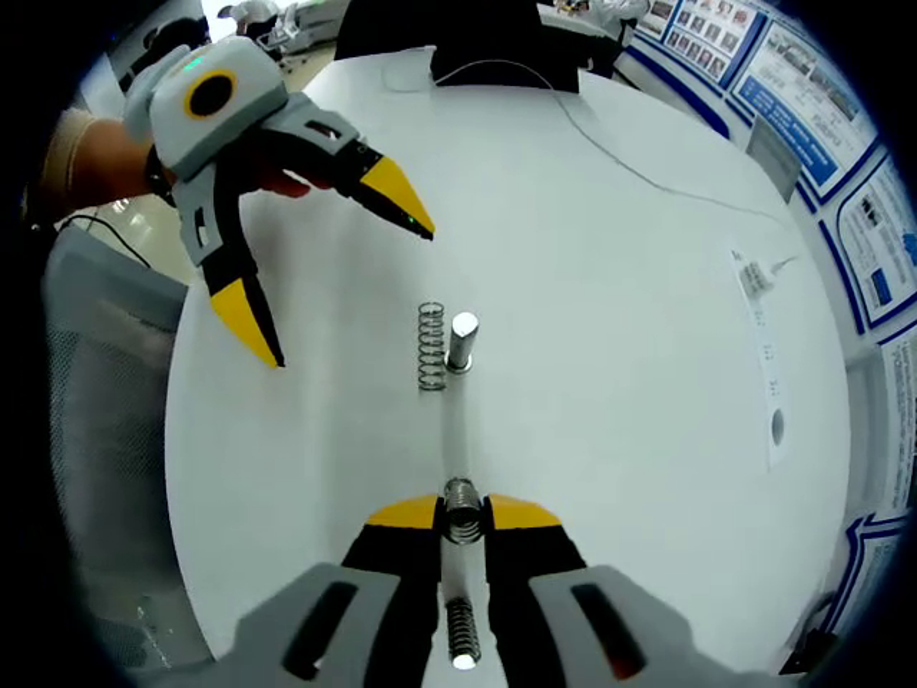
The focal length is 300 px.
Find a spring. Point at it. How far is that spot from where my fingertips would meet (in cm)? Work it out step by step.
Where the fingertips would meet: at (473, 492), depth ~ 12.5 cm
Spring: at (431, 333), depth ~ 18.6 cm
Forward = object depth - fingertip depth = 18.6 - 12.5 = 6.1 cm
Right of the fingertips ~ -2.4 cm
Down from the fingertips ~ -7.5 cm
Distance = sqrt(forward**2 + right**2 + down**2) = sqrt(6.1**2 + (-2.4)**2 + (-7.5)**2) = 10.0 cm
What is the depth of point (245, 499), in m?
0.145
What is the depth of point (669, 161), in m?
0.288
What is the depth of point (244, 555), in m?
0.131
